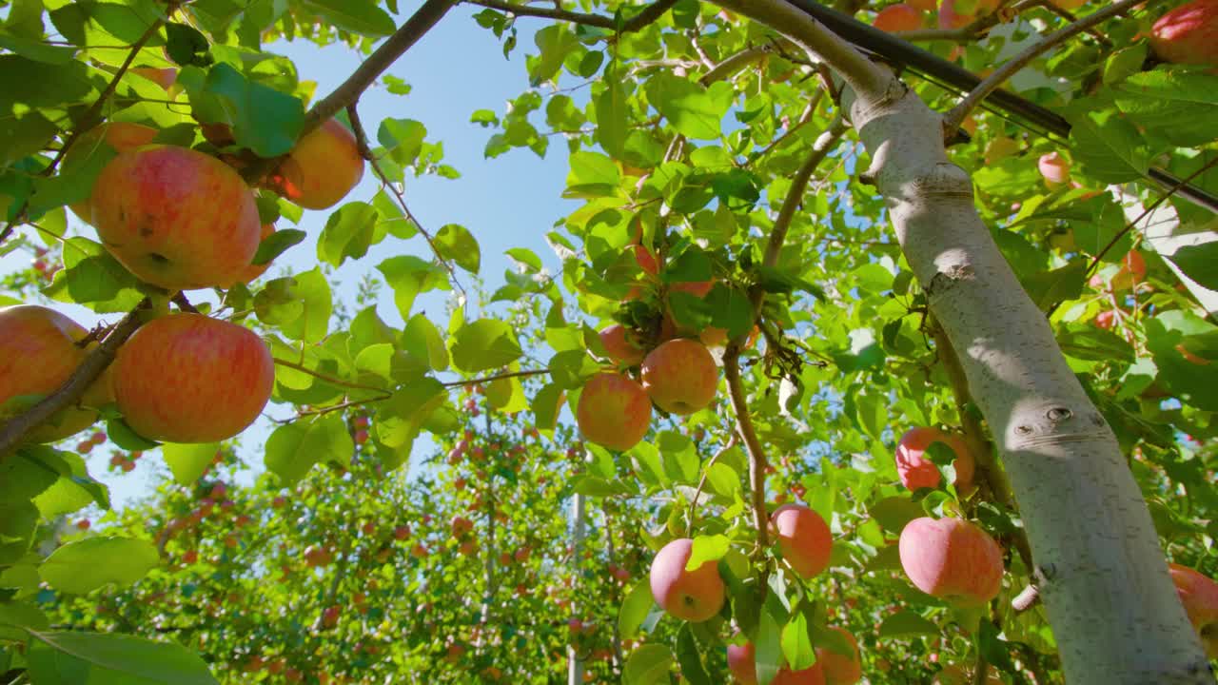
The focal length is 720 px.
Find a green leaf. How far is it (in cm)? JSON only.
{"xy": [99, 563], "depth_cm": 36.2}
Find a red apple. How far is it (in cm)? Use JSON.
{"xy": [177, 218], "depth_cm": 30.6}
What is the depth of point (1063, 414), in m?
0.273
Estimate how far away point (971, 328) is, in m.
0.311
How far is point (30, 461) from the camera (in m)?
0.301
